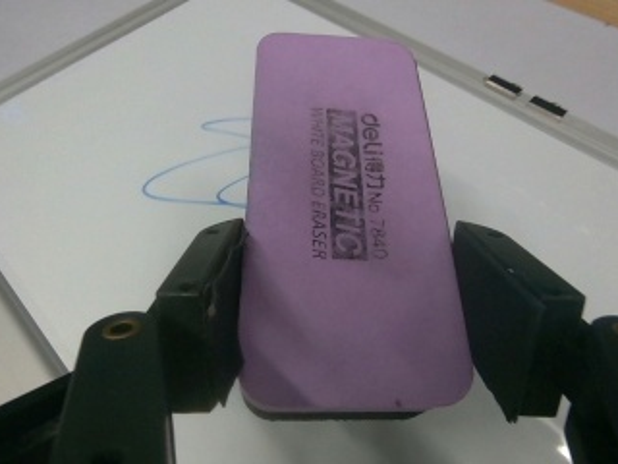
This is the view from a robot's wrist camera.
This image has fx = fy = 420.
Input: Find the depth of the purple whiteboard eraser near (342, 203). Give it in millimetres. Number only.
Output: 98
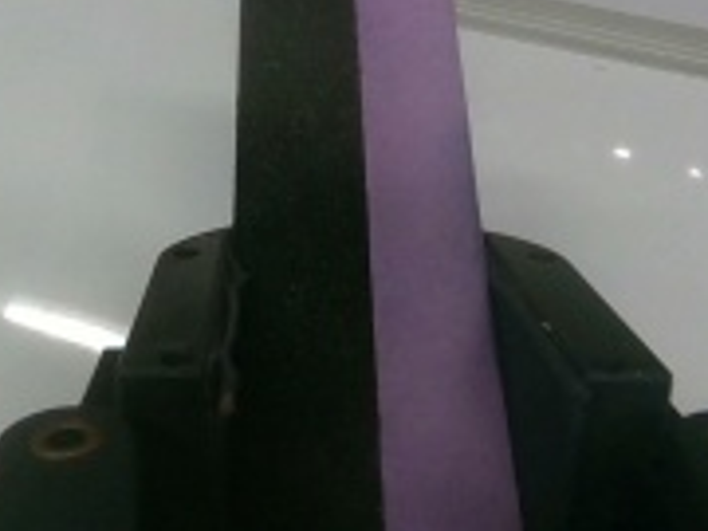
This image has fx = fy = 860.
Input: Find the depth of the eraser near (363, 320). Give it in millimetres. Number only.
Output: 91
